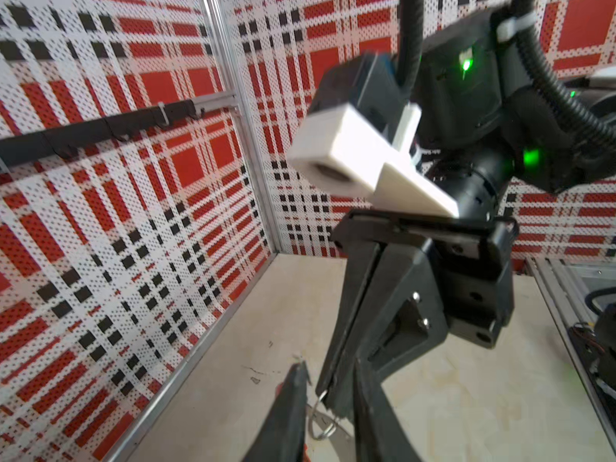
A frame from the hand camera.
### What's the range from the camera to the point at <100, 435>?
Roughly 49.6 cm.

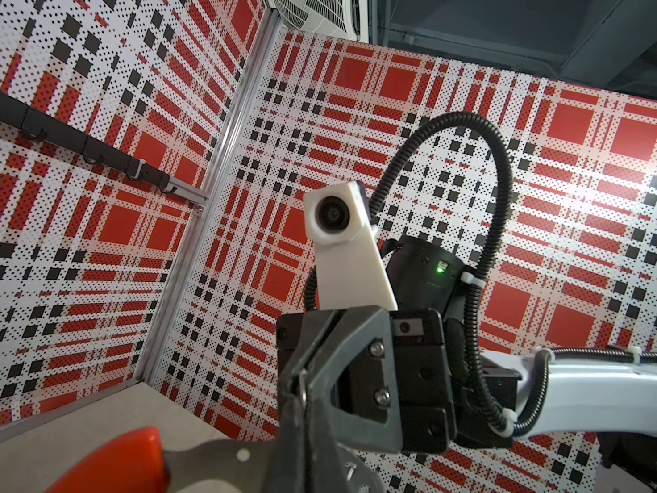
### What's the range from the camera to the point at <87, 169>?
Roughly 47.0 cm.

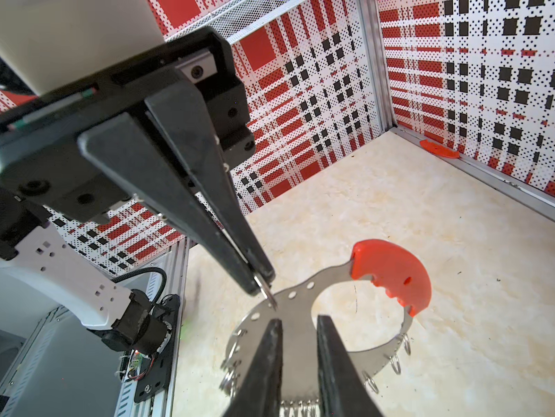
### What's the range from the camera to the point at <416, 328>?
Roughly 33.4 cm.

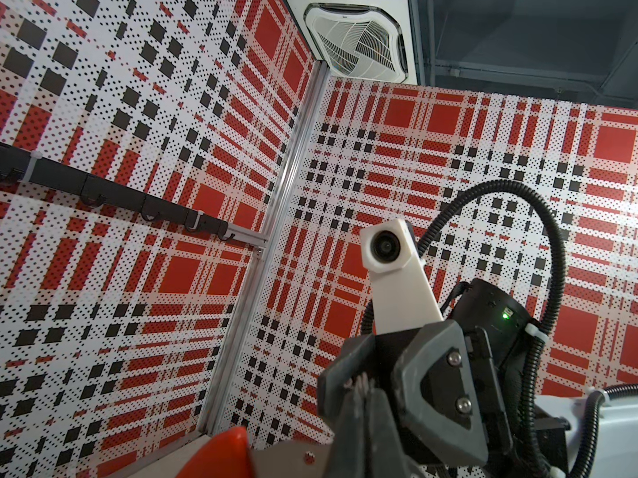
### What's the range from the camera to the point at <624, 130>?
Roughly 53.4 cm.

